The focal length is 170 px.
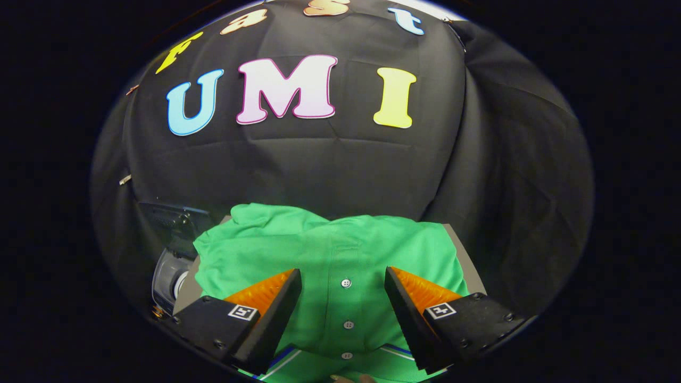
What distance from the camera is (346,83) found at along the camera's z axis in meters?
0.479

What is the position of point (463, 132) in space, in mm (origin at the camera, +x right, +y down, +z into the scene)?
(487, -311, 547)

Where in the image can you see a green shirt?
(340, 250)

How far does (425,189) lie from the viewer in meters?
0.780

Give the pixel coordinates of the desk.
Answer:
(462, 255)

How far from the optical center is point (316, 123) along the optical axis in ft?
1.810

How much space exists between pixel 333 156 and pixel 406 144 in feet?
0.979

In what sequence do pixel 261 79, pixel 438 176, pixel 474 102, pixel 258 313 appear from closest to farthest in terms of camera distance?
pixel 258 313
pixel 261 79
pixel 474 102
pixel 438 176

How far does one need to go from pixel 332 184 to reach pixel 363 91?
43.0cm

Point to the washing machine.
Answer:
(169, 268)

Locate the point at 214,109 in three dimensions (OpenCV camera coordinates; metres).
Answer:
(-0.485, -0.378, 0.422)

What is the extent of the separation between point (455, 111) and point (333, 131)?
0.533m

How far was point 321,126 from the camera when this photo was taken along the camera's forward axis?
22.05 inches

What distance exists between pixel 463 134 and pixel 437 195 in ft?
1.183

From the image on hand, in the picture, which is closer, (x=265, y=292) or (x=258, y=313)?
(x=258, y=313)

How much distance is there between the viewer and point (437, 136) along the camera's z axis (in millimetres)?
615

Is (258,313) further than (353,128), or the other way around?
(353,128)

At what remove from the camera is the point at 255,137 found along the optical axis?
1.745ft

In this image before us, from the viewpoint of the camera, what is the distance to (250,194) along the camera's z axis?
2.147 ft

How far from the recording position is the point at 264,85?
0.424 metres
